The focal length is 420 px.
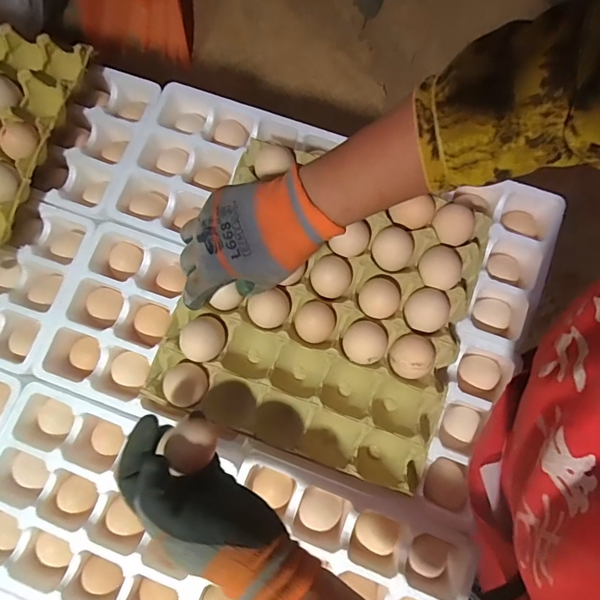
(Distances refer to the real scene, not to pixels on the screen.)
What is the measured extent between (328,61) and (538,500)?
52.81 inches

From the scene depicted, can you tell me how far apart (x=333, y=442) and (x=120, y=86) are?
1.635 feet

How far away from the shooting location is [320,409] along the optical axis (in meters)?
0.392

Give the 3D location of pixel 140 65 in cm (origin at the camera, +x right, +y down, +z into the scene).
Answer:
(-61.1, -90.1, 161.9)

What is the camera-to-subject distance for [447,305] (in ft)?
1.348

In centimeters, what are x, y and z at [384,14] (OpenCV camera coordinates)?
(30.5, -102.8, 151.7)

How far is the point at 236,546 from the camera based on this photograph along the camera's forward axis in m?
0.271

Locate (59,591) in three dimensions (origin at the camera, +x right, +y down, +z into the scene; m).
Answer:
(-0.231, 0.280, 0.405)

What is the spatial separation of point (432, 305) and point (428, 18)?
168.9cm

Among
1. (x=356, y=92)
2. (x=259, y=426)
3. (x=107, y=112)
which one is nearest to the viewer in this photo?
(x=259, y=426)

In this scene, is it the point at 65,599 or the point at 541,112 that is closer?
the point at 541,112

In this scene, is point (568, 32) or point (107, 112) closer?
point (568, 32)

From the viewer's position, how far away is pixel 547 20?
25.5 centimetres

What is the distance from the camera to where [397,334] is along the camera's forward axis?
15.84 inches

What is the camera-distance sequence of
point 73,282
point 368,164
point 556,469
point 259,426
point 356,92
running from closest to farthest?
point 556,469 < point 368,164 < point 259,426 < point 73,282 < point 356,92

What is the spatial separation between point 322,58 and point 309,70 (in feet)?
0.224

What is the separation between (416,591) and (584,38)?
45.0 cm

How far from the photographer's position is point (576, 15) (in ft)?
0.784

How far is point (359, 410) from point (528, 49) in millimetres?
312

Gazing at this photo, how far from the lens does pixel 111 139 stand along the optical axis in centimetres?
52.8

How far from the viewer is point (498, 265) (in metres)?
0.493

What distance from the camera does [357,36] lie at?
4.593ft

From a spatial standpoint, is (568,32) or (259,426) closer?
(568,32)
